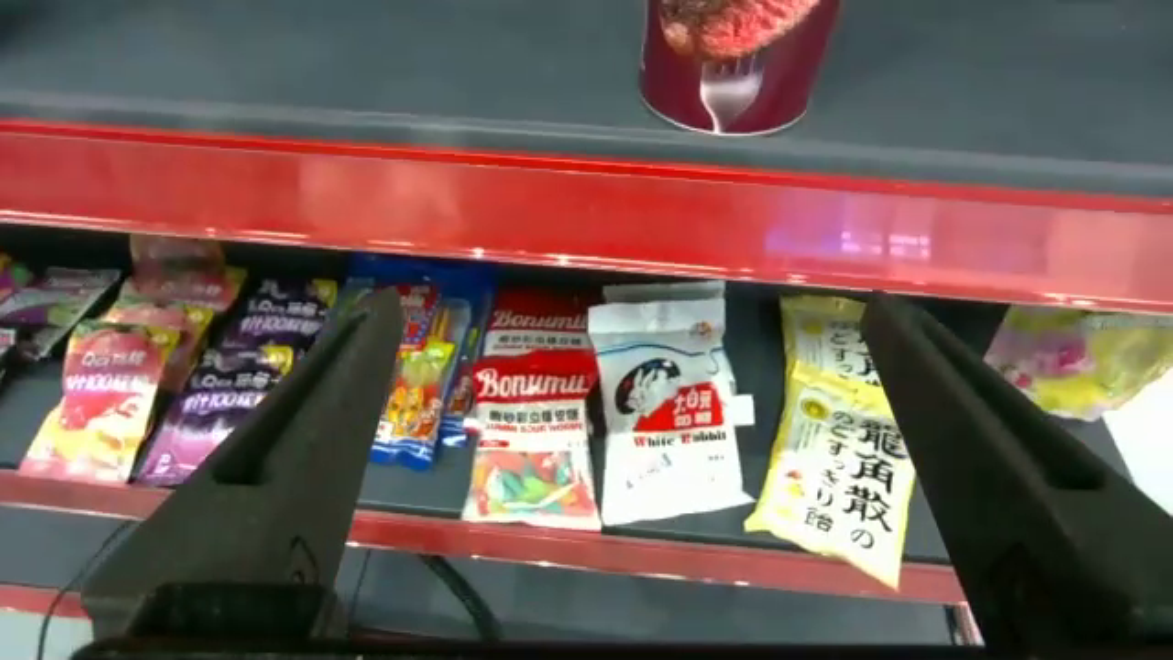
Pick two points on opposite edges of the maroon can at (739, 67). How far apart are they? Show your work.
Actual span ≈ 5.8 cm
Opposite edges: (642, 67), (818, 67)
Apparent span = 818 - 642 = 176 px
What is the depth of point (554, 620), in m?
0.866
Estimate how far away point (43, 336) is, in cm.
66.7
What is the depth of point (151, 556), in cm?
6.6
